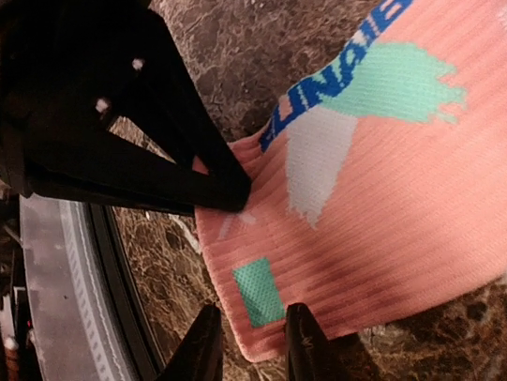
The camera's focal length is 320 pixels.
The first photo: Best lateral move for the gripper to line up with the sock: right.
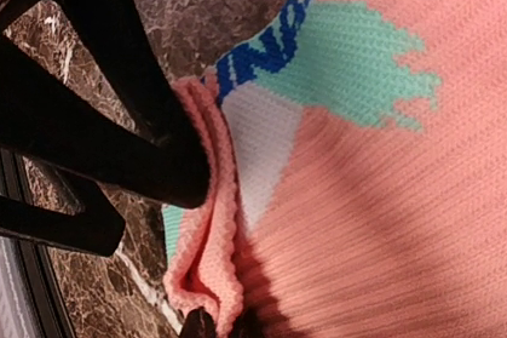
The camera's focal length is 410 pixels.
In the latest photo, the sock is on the right.
